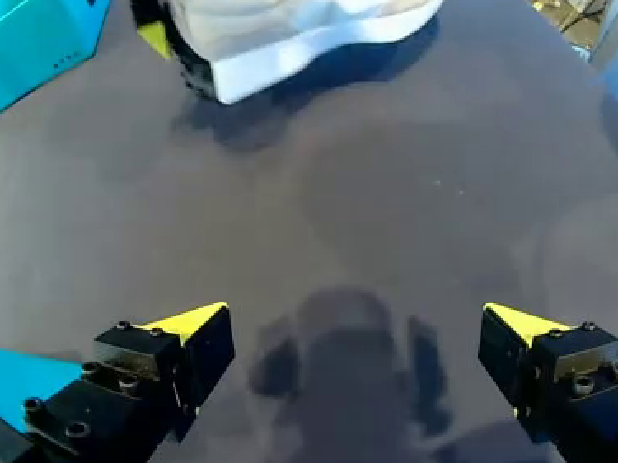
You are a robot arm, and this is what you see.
how far the spot at [406, 51] from the spot at [196, 332]
1) 120.7 centimeters
2) 35.1 centimeters
3) 79.9 centimeters
4) 53.0 centimeters
Answer:
2
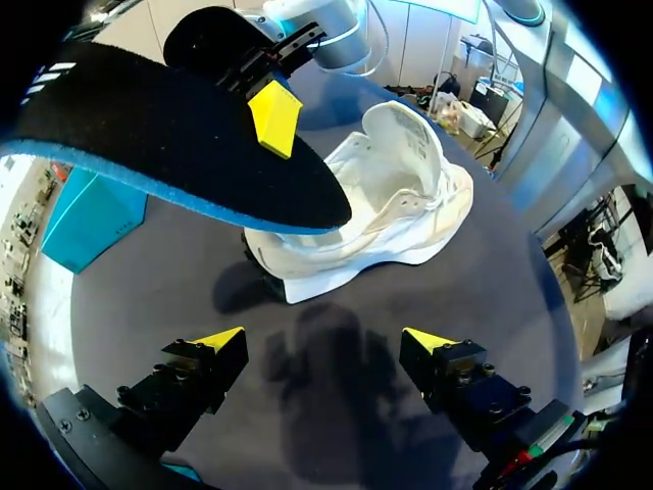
how far the spot at [438, 218] from the spot at [364, 350]
1) 61.0 centimeters
2) 31.0 centimeters
3) 8.0 centimeters
4) 15.7 centimeters
Answer:
4
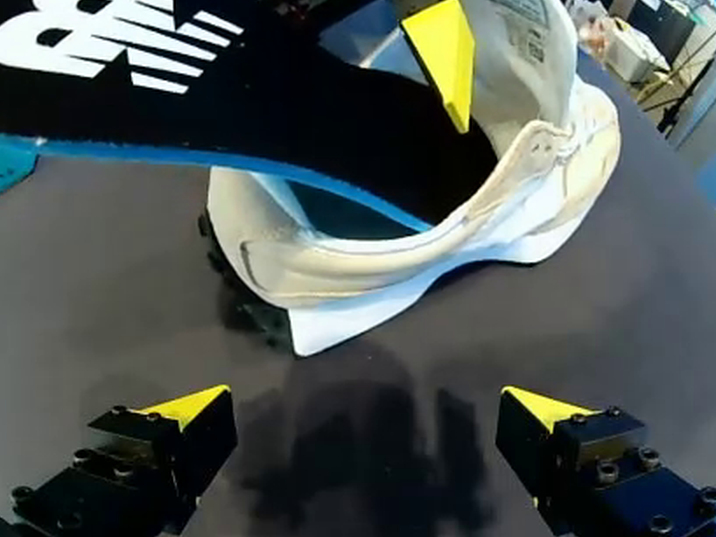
how far the spot at [366, 480] from the spot at [512, 418]
1) 6.1 centimeters
2) 19.3 centimeters
3) 10.8 centimeters
4) 34.5 centimeters
Answer:
3
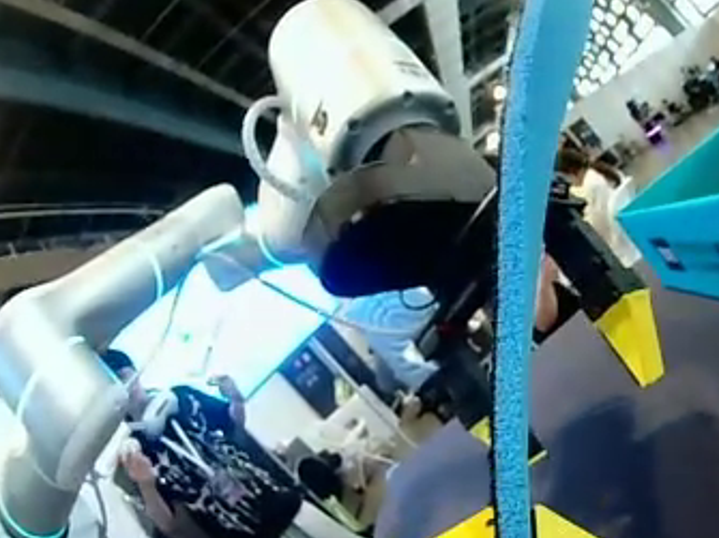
how far the spot at [243, 374] from the spot at [608, 48]
1) 367.3 centimeters
2) 767.0 centimeters
3) 175.9 centimeters
4) 84.2 centimeters
Answer:
2
